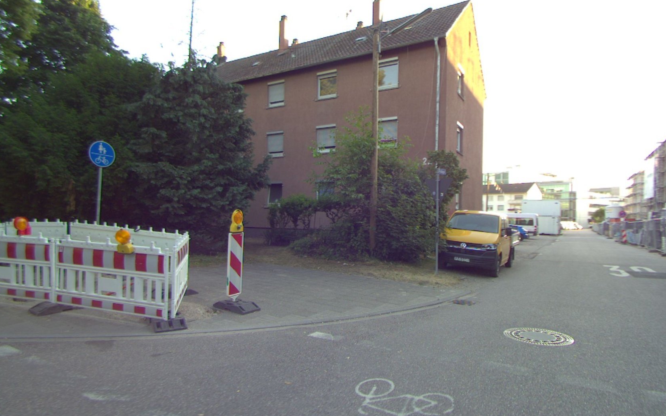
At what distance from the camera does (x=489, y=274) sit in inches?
470

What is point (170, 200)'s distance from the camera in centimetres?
1134

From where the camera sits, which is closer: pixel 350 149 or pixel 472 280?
pixel 472 280

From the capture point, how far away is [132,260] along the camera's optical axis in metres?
5.66

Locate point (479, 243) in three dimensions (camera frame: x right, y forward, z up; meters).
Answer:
(4.36, 11.71, -1.02)

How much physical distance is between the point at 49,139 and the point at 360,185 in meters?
9.08

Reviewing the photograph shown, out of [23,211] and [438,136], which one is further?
[438,136]

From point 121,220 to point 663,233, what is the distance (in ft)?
89.3

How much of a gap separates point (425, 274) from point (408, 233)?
1253 millimetres

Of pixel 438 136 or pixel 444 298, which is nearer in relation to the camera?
pixel 444 298

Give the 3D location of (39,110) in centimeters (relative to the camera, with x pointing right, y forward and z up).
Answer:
(-867, 1172, 276)

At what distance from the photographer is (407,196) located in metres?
13.8

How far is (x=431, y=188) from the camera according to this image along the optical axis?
11.0 meters

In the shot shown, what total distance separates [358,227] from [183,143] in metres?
6.82

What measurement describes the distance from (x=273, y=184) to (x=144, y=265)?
18.7 meters

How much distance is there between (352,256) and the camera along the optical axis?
13012 mm

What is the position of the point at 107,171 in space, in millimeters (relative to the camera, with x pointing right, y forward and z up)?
(-6504, 11450, 1003)

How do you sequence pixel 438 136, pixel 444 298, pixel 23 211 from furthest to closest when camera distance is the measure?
pixel 438 136
pixel 23 211
pixel 444 298

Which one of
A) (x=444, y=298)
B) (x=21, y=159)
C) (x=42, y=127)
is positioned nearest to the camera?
(x=444, y=298)

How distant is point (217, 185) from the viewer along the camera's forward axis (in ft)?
45.1

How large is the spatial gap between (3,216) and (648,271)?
71.4 ft

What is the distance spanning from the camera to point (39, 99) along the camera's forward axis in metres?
12.2

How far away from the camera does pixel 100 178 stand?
11256mm
